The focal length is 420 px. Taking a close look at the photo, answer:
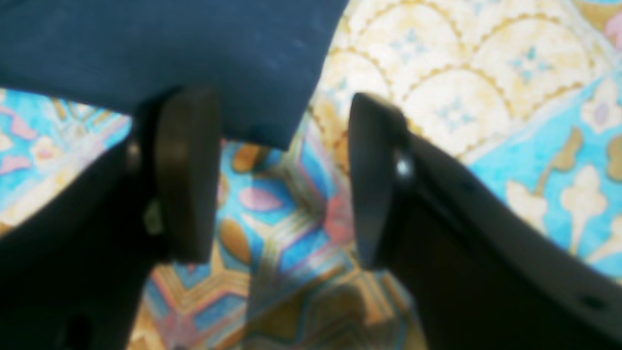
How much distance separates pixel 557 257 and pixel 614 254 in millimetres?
95

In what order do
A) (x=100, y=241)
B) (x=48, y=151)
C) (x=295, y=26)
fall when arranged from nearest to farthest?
(x=100, y=241) → (x=295, y=26) → (x=48, y=151)

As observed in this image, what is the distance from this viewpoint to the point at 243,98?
0.140 metres

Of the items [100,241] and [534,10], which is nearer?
[100,241]

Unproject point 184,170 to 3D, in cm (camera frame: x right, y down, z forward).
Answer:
(-2.5, -0.1, 8.0)

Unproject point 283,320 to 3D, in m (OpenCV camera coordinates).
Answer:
(-0.011, 0.052, 0.155)

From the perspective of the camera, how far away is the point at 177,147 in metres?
0.079

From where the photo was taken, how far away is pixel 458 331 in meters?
0.076

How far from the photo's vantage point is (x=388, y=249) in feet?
0.310

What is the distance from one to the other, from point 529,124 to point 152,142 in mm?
120

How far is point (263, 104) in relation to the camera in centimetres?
14.1

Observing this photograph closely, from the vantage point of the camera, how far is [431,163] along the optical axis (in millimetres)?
84

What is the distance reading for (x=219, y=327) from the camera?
0.520 feet

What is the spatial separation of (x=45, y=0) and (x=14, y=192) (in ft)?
0.267

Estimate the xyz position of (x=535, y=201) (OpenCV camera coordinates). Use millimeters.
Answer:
(72, 8, 142)

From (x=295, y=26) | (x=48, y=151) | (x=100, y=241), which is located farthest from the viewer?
(x=48, y=151)

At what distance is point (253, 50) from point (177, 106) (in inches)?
2.44

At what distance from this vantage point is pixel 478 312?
0.230 feet

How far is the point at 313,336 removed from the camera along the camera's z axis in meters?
0.154

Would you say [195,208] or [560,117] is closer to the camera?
[195,208]

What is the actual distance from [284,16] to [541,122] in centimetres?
9.2

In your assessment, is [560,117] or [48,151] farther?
[48,151]
